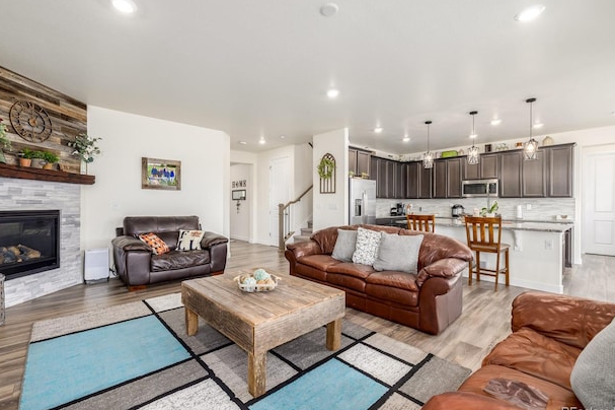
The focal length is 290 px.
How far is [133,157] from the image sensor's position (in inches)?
191

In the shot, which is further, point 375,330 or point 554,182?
point 554,182

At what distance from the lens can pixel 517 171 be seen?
621cm

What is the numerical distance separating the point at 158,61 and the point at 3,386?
2963mm

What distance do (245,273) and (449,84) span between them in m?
3.31

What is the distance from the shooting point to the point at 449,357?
2.26 metres

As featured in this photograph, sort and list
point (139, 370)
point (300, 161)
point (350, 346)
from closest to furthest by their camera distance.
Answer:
point (139, 370) → point (350, 346) → point (300, 161)

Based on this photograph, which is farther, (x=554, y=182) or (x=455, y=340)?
(x=554, y=182)

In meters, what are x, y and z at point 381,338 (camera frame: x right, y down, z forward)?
(0.65, 1.18, 2.55)

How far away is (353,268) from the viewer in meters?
3.27

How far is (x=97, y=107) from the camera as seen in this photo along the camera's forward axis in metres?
4.44

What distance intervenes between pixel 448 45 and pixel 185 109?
374cm

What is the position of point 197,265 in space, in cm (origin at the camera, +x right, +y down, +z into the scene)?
(-167, 91, 429)

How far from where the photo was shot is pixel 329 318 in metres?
2.24

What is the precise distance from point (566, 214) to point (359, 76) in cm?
556

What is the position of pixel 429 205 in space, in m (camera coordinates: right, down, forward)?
(3.37, 0.01, 7.98)

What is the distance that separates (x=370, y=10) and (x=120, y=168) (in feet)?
14.7

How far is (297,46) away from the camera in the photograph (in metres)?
2.69

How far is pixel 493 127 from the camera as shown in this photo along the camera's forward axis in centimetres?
551

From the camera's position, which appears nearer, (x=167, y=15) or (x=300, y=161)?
(x=167, y=15)

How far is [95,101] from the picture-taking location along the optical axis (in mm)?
4219

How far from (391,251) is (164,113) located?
421cm

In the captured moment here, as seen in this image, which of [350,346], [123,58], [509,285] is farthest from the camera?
[509,285]
